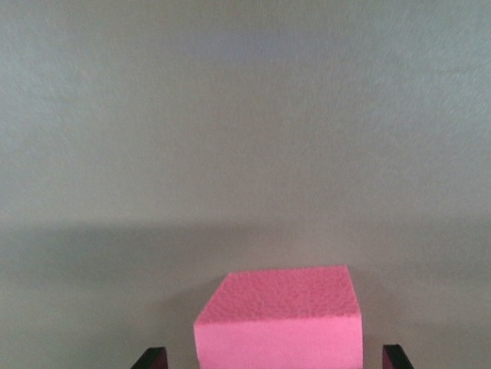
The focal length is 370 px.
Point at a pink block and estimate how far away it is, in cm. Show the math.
Location: (278, 331)
Edge pixels: (198, 357), (361, 354)
Apparent size = √((361 − 198)² + (357 − 354)²) = 163 px
True size ≈ 5.9 cm
Depth = focal length × true size / apparent size = 370 × 5.9 / 163 = 13.4 cm
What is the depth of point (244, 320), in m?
0.13
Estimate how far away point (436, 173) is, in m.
0.17
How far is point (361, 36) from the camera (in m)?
0.16
